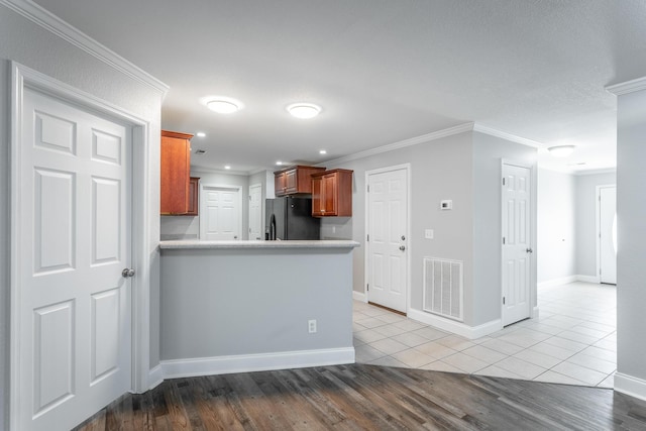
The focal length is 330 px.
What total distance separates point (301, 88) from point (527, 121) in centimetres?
256

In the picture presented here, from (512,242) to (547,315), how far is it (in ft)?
4.63

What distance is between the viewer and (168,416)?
2184 millimetres

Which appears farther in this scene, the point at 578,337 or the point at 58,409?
the point at 578,337

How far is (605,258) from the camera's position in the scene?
269 inches

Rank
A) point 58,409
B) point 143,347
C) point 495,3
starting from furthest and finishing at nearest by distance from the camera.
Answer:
point 143,347, point 58,409, point 495,3

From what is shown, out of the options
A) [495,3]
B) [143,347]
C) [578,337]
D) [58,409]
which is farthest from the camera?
[578,337]

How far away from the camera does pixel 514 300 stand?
431cm

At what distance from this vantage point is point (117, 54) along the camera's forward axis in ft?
7.13

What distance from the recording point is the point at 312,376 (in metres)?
2.76

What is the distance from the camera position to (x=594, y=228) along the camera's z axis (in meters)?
6.95

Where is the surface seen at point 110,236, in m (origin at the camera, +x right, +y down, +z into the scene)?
(-1.48, 0.15, 2.31)

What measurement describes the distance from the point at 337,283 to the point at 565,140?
12.4 feet

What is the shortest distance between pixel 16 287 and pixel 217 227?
5.85 metres

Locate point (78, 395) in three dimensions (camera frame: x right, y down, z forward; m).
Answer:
(-1.54, 1.13, 2.08)

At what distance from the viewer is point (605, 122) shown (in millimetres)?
3629

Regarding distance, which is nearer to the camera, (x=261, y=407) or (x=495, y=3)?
(x=495, y=3)

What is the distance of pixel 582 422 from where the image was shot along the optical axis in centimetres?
219

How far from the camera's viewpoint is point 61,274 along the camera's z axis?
1.97 m

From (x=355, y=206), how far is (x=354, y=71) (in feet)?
10.6

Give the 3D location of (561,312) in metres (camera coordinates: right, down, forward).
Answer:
(3.52, 1.43, 4.86)

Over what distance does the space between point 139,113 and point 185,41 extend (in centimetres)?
74

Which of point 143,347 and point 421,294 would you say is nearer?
point 143,347
